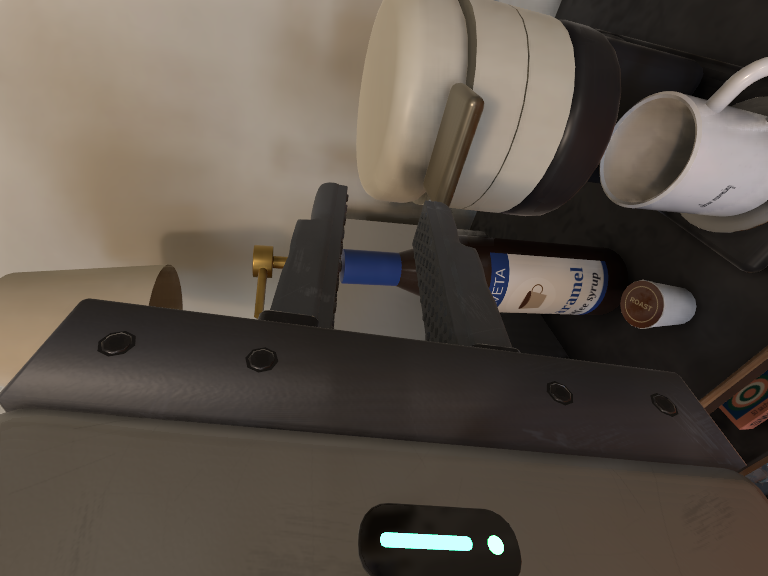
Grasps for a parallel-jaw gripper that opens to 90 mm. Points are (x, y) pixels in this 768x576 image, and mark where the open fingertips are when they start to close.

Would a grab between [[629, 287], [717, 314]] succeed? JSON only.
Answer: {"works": false, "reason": "blocked"}

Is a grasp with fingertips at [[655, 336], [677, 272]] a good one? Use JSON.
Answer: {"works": true}

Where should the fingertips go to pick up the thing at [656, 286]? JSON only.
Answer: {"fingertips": [[665, 339], [667, 270]]}

